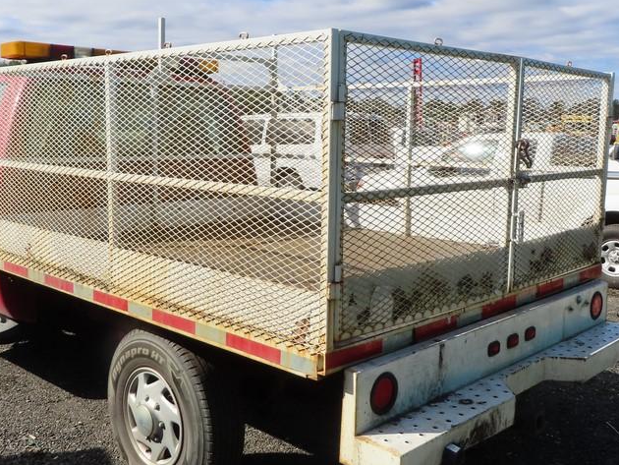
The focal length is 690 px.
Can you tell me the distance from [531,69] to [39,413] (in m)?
3.55

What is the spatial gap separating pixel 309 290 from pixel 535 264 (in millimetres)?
1577

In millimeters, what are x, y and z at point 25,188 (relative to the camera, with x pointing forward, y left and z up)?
(3956, 1629, 255)

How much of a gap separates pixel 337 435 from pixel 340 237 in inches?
83.1

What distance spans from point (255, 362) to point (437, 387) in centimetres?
82

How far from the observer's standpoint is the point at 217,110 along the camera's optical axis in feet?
9.41

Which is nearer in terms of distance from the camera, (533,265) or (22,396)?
(533,265)

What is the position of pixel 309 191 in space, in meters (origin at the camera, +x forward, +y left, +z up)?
(2.55, 0.00, 0.15)

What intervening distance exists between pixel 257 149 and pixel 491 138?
4.27 ft

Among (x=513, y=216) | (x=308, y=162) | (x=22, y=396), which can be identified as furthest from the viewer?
(x=22, y=396)

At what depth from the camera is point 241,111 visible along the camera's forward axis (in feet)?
9.08

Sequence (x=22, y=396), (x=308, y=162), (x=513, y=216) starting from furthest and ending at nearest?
(x=22, y=396)
(x=513, y=216)
(x=308, y=162)

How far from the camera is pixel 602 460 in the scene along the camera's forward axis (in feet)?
13.0

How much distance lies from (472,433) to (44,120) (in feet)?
9.02

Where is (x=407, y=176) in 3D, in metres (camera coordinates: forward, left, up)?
(3.27, -0.46, 0.27)

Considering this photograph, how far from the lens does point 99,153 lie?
11.3 feet

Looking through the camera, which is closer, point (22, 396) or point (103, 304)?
point (103, 304)

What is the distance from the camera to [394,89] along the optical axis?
2841 millimetres

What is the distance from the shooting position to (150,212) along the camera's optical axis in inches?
127

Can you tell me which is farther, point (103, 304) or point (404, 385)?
point (103, 304)

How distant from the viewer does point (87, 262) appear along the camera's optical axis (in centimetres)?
360

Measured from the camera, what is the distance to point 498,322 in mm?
3318

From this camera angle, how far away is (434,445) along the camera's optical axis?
262 centimetres
